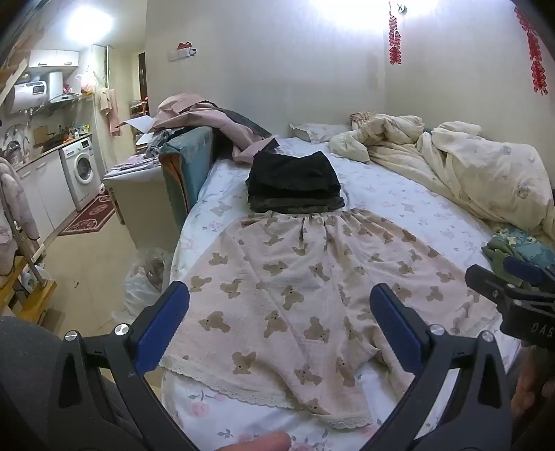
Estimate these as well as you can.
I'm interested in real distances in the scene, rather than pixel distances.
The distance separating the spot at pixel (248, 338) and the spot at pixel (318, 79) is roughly 183.2 cm.
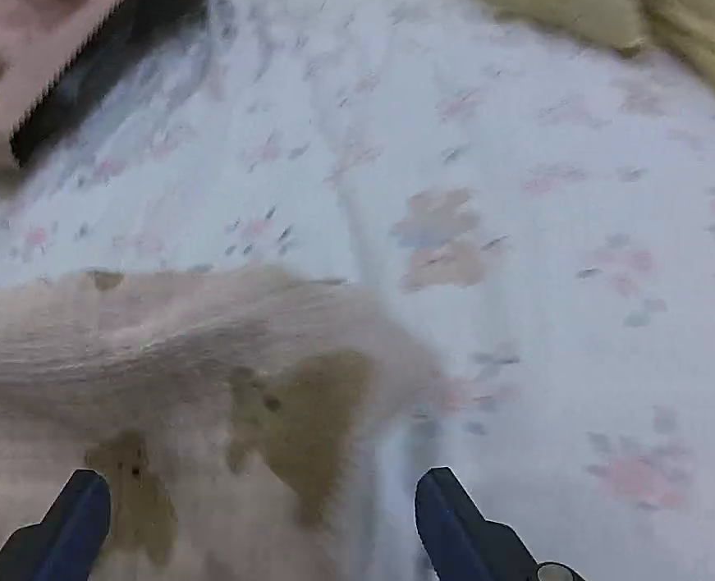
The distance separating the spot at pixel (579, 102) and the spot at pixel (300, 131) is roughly 21.9 cm.
